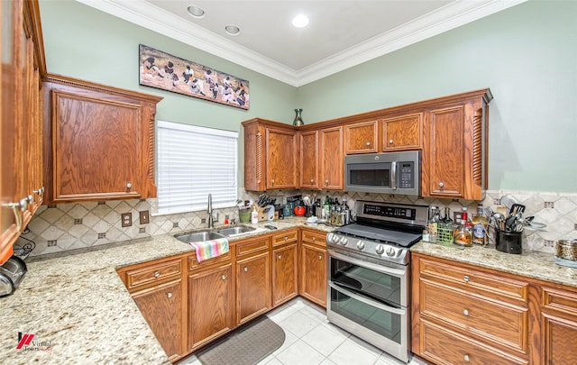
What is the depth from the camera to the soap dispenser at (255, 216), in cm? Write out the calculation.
Opposite edges: (254, 205), (254, 224)
Real span across the line of sight ≈ 24.7 cm
Span in pixels = 224 - 205 = 19 px
Focal length ≈ 230 px
Depth = focal length × real span / span in pixels = 230 × 24.7 / 19 = 299.0 cm
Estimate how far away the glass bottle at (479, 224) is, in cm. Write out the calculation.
Opposite edges: (479, 204), (479, 244)
Real span across the line of sight ≈ 36.9 cm
Span in pixels = 244 - 204 = 40 px
Depth = focal length × real span / span in pixels = 230 × 36.9 / 40 = 212.2 cm
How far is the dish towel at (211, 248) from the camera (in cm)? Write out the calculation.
Opposite edges: (195, 252), (229, 247)
Real span across the line of sight ≈ 31.5 cm
Span in pixels = √((229 - 195)² + (252 - 247)²) = 34 px
Depth = focal length × real span / span in pixels = 230 × 31.5 / 34 = 213.1 cm
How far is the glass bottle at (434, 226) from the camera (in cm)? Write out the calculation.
Opposite edges: (436, 206), (431, 242)
Real span across the line of sight ≈ 34.3 cm
Span in pixels = √((436 - 431)² + (242 - 206)²) = 36 px
Depth = focal length × real span / span in pixels = 230 × 34.3 / 36 = 219.1 cm
